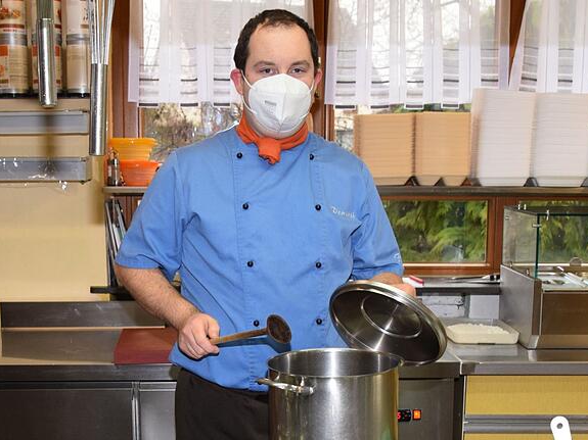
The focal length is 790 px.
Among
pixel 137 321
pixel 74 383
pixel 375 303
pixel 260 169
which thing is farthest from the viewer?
pixel 137 321

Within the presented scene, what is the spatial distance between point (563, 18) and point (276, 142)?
1.64 metres

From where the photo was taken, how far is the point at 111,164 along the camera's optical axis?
268 cm

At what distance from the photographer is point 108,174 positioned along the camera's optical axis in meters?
2.69

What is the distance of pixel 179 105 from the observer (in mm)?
2906

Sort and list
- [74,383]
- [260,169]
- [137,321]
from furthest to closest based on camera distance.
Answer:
[137,321]
[74,383]
[260,169]

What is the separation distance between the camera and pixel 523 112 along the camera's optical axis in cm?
274

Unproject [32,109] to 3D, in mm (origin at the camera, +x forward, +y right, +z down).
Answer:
(2627, -888, -375)

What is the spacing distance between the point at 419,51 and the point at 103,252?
1325 mm

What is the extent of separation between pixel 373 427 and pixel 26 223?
1930 millimetres

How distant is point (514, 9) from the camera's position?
2993 millimetres

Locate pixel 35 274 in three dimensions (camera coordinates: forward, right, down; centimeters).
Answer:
(274, -91, 19)

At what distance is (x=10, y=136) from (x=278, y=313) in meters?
1.49

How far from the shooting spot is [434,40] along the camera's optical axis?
110 inches

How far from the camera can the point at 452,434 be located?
7.76ft

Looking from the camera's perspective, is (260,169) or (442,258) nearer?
(260,169)

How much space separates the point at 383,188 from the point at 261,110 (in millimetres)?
1297

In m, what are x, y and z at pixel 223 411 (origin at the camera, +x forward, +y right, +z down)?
(1.59, -0.14, 0.39)

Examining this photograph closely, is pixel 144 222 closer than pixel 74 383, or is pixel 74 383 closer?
pixel 144 222

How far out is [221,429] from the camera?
1.60 meters

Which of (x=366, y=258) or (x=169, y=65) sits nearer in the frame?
(x=366, y=258)

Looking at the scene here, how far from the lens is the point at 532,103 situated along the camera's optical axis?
8.99 feet

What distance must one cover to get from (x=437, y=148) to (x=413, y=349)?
1.47 meters
